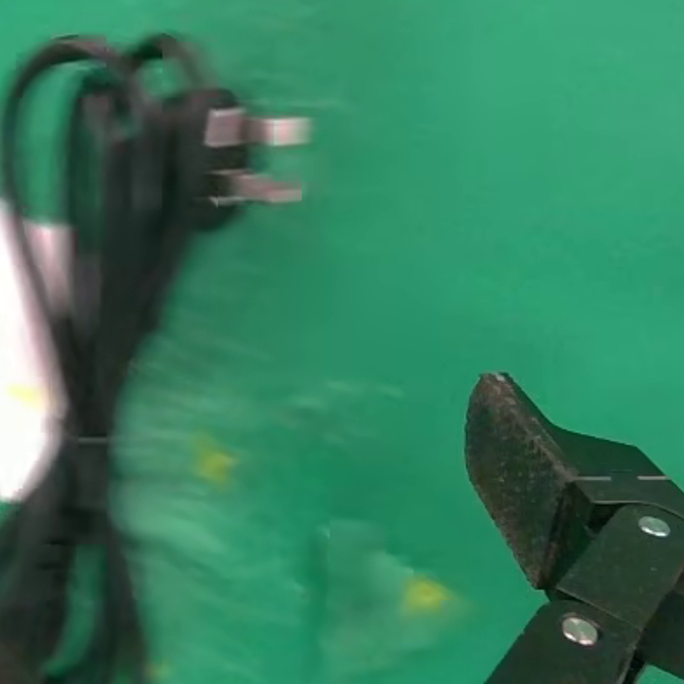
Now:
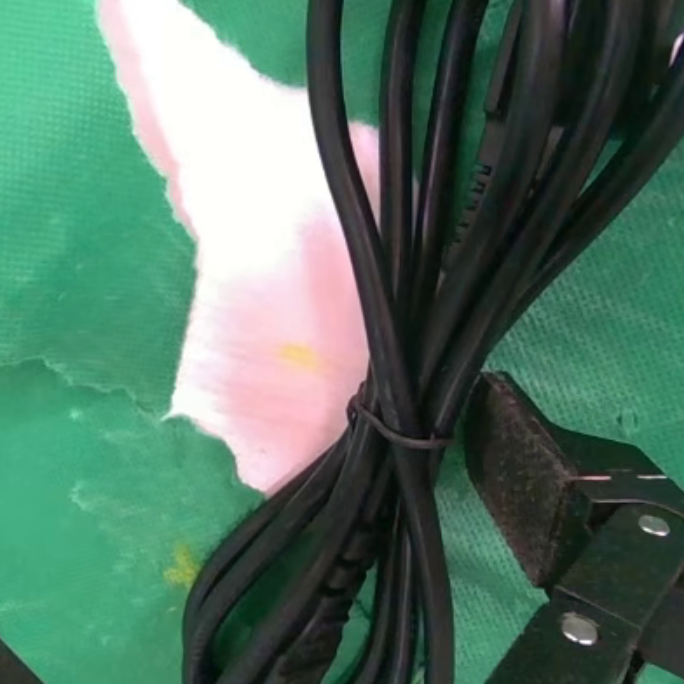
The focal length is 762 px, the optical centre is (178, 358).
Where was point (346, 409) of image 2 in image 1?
[61, 447]
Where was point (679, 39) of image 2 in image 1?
[203, 188]
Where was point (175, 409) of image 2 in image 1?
out of view
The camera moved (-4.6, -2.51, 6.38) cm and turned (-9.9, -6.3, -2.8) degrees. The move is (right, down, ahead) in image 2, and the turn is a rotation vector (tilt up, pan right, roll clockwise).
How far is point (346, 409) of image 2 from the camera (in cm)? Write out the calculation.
Match in image 1: (61, 447)
Lens distortion: small
Corrected for the turn = (61, 447) rotated by (9.9, 6.3, 2.8) degrees = (145, 311)
Parallax in x = 145 - 346 = -201 px
Pixels from centre = 145 - 178 = -33 px
Depth = (focal length * move right - pixels from centre * move ahead) / parallax = (762 * (-4.6) - (-33) * 6.38) / (-201) = (-3505.2 - (-210.54)) / (-201) = -3294.66 / (-201) = 16.4 cm
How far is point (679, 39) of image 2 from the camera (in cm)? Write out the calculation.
Match in image 1: (203, 188)
Lens distortion: too large to triangulate
Depth by eye: about 11.3 cm
